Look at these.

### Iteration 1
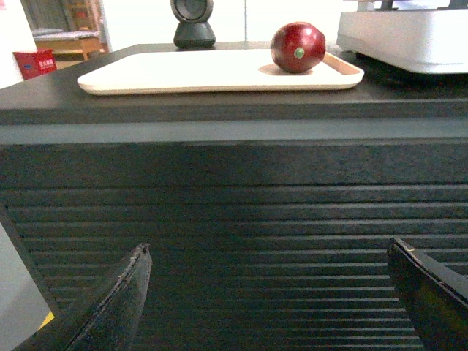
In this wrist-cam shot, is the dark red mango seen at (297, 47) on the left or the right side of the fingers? right
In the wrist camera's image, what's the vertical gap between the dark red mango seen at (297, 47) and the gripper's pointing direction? up by 3.1 cm

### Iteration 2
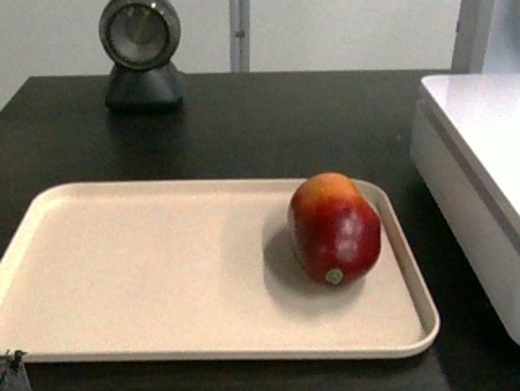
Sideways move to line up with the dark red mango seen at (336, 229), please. right by 6.6 cm
